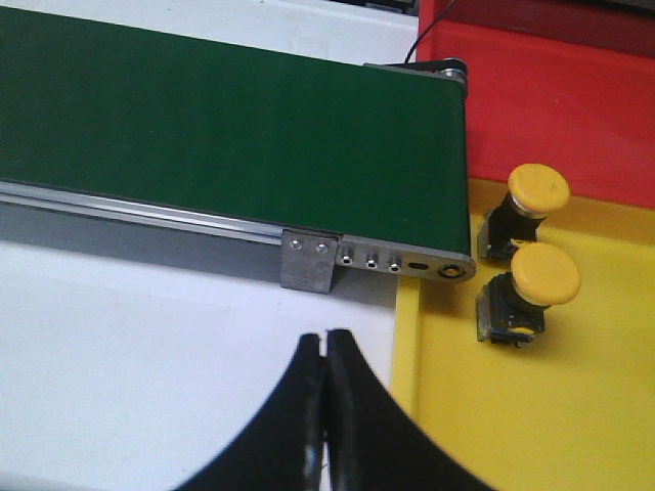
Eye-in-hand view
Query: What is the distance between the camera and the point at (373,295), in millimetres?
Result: 348
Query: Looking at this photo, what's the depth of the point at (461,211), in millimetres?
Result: 306
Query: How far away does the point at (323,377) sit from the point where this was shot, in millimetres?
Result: 92
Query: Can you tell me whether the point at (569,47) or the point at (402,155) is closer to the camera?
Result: point at (402,155)
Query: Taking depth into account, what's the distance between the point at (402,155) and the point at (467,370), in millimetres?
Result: 143
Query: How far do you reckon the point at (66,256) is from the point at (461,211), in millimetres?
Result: 261
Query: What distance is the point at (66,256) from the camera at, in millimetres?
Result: 342
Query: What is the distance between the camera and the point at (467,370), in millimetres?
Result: 322
